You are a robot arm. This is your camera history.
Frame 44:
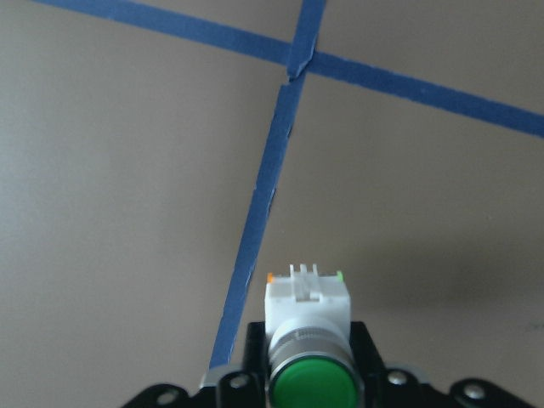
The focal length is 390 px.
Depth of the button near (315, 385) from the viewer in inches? 4.5
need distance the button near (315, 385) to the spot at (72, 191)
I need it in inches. 6.0
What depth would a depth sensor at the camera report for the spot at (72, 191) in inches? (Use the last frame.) 7.8
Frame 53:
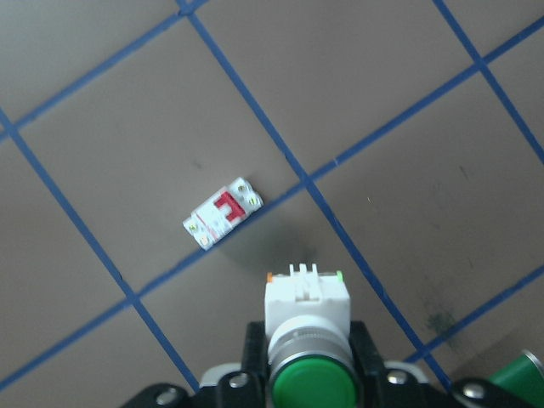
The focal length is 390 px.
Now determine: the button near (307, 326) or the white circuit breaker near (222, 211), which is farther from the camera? white circuit breaker
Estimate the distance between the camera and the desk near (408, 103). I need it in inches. 17.6
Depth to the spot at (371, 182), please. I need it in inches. 17.7
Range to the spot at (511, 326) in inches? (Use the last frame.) 18.0
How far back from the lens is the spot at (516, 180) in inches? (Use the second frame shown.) 17.8
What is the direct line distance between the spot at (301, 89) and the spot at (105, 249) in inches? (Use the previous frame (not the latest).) 5.0
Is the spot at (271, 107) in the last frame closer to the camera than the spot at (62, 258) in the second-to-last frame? No.
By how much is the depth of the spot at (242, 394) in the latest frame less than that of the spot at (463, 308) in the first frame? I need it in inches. 3.7
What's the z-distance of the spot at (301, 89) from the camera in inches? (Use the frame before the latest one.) 7.2
